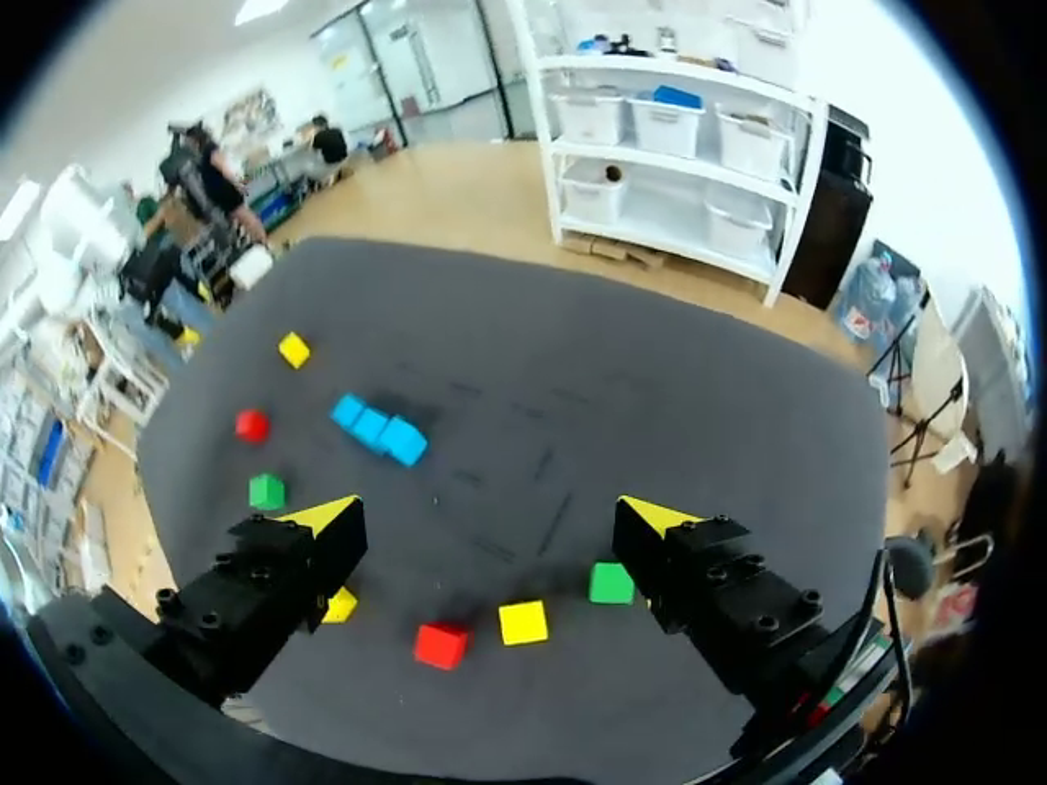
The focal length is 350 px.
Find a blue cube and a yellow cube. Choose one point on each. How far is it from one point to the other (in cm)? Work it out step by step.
Blue cube: pixel (404, 442), depth ≈ 30.7 cm
Yellow cube: pixel (521, 620), depth ≈ 20.0 cm
Offset across the image ≈ 15.2 cm
Depth offset = 30.7 − 20.0 = 10.7 cm
Straight-line distance = √(offset across the image² + depth offset²) = √(15.2² + 10.7²) = 18.6 cm
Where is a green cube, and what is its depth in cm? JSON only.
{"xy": [612, 587], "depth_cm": 20.1}
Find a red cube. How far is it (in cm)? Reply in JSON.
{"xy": [442, 645], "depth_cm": 19.5}
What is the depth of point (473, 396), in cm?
35.3
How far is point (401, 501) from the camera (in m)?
0.300
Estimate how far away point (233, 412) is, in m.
0.415
